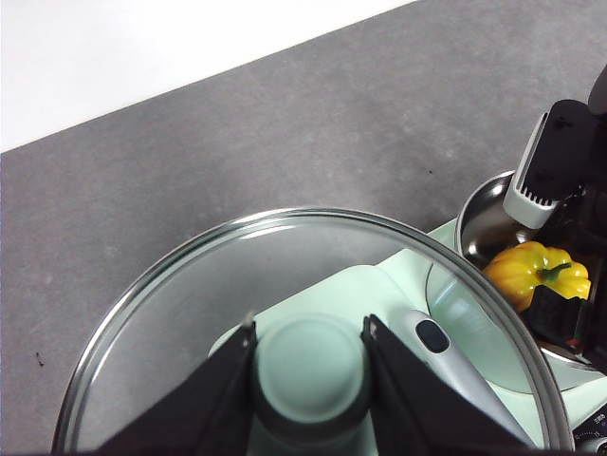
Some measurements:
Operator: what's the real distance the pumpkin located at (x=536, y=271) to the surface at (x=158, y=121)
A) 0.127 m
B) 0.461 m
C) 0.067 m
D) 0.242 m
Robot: B
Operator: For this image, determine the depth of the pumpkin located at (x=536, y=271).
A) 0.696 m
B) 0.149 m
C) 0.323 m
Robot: C
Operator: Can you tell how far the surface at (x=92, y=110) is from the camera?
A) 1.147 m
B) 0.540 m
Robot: B
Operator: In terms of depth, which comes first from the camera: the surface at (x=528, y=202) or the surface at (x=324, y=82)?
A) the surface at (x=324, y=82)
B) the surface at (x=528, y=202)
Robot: B
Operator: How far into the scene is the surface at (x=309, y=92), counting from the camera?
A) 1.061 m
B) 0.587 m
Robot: B
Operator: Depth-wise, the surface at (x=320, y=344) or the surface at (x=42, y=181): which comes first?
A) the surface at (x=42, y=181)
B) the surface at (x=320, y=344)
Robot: B
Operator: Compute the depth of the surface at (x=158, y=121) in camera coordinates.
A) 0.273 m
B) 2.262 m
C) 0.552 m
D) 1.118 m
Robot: C
